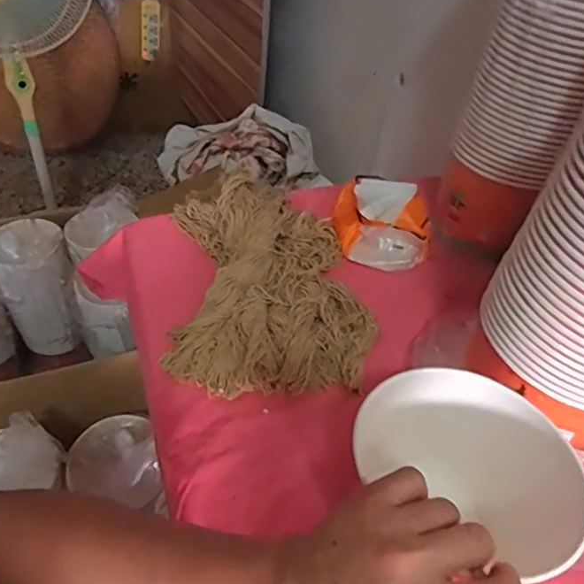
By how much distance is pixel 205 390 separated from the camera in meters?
0.558

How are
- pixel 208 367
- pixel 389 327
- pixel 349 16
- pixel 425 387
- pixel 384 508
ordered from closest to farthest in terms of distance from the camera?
1. pixel 384 508
2. pixel 425 387
3. pixel 208 367
4. pixel 389 327
5. pixel 349 16

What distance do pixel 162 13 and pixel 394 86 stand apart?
52.57 inches

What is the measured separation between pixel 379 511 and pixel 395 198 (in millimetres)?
490

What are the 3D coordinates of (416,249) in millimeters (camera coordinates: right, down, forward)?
(166, -56, 714)

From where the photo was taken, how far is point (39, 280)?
1.144 metres

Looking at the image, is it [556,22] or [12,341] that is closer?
[556,22]

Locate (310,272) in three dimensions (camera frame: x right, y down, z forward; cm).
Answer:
(2.1, -2.3, 63.0)

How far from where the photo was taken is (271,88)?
4.853 ft

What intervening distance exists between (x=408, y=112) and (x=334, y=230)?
52.6 cm

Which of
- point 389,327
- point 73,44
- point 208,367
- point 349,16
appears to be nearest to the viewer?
point 208,367

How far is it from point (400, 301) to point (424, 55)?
563 millimetres

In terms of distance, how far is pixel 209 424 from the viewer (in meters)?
0.534

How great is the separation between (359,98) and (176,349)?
2.970ft

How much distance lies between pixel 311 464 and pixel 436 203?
1.500 feet

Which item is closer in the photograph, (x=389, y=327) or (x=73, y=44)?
(x=389, y=327)

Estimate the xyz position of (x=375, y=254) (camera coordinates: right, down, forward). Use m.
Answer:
(0.113, -0.051, 0.722)

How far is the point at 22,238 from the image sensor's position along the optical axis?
1165mm

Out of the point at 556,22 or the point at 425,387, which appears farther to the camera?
the point at 556,22

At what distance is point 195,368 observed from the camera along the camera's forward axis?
1.862ft

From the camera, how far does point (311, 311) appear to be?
59.3cm

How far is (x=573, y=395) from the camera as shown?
17.84 inches

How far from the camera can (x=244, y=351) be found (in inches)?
22.12
